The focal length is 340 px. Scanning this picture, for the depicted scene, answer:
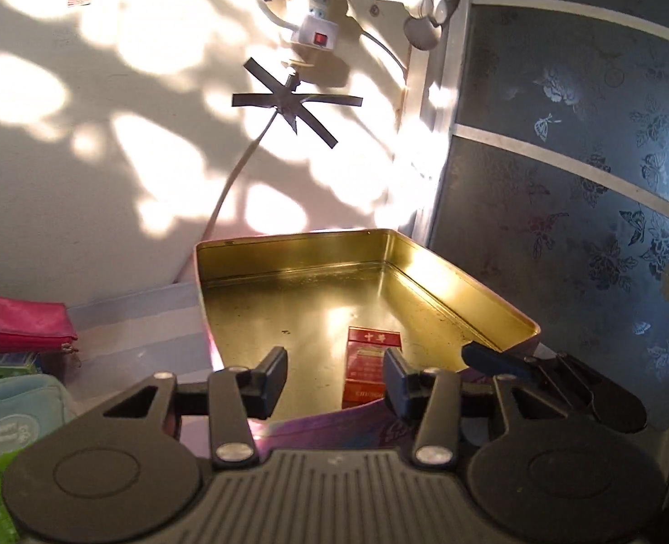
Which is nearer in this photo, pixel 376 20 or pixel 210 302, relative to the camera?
pixel 210 302

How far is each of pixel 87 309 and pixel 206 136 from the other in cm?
27.2

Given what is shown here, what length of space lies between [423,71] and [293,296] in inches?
18.11

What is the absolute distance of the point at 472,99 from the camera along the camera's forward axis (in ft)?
1.706

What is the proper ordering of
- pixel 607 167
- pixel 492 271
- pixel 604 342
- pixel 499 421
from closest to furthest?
pixel 499 421
pixel 607 167
pixel 604 342
pixel 492 271

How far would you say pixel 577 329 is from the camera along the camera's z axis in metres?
0.457

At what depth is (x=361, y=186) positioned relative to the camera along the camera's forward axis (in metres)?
0.607

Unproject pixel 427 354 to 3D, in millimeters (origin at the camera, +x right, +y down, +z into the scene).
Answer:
(103, 92, 361)

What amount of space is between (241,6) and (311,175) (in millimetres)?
286

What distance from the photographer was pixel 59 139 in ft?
0.859

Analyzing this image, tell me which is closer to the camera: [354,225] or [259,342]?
[259,342]

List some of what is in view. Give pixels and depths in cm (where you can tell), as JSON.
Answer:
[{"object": "pink pouch", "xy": [26, 325]}, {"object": "dark patterned panel", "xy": [591, 188], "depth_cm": 39.8}, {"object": "red cigarette pack", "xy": [368, 364]}, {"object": "pale blue pouch", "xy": [20, 415]}]

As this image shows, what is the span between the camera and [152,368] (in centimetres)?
28.5

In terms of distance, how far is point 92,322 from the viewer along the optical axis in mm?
329

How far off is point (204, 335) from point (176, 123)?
0.840 ft

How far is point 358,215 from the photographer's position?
634 mm

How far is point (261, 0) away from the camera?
1.096 feet

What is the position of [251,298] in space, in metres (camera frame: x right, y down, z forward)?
(-0.107, 0.033, 0.425)
